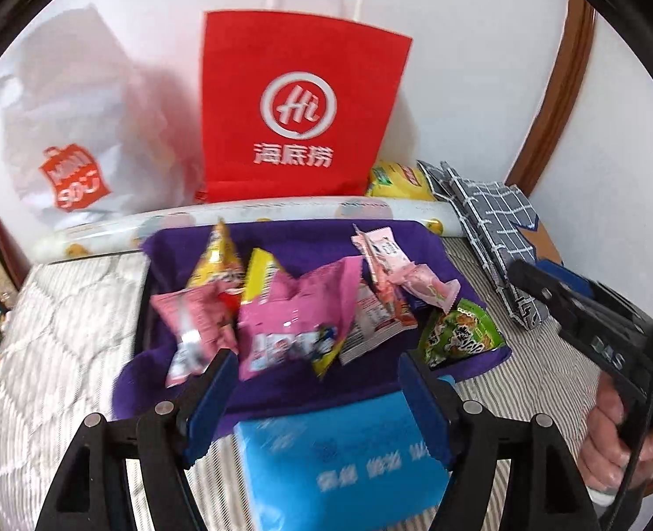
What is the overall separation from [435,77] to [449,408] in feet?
1.615

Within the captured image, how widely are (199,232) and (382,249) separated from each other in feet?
0.684

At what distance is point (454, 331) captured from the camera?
21.1 cm

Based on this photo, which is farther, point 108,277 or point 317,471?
point 108,277

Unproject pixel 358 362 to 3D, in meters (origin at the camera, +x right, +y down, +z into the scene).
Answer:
(0.029, 0.085, 0.227)

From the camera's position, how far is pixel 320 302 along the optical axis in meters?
0.185

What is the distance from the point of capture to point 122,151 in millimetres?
209

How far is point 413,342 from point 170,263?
259mm

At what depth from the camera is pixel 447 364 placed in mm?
222

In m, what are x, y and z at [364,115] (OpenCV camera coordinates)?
(0.047, -0.182, 0.289)

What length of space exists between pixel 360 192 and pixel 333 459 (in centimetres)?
33.4

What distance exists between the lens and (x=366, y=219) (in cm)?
33.2

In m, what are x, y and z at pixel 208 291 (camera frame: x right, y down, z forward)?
(-0.090, 0.019, 0.191)

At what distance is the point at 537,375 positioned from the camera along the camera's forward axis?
9.55 inches

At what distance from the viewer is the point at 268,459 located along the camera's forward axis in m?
0.113

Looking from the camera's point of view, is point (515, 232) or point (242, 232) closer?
point (242, 232)

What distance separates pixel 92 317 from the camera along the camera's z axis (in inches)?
7.84

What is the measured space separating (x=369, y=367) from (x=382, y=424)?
0.295 ft

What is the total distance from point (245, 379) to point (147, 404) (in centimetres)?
7.9

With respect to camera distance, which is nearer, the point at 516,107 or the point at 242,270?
the point at 242,270

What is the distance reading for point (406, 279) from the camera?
256 mm

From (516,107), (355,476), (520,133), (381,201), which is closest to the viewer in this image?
(355,476)

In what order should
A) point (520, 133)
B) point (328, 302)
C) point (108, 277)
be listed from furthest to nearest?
point (520, 133) → point (108, 277) → point (328, 302)
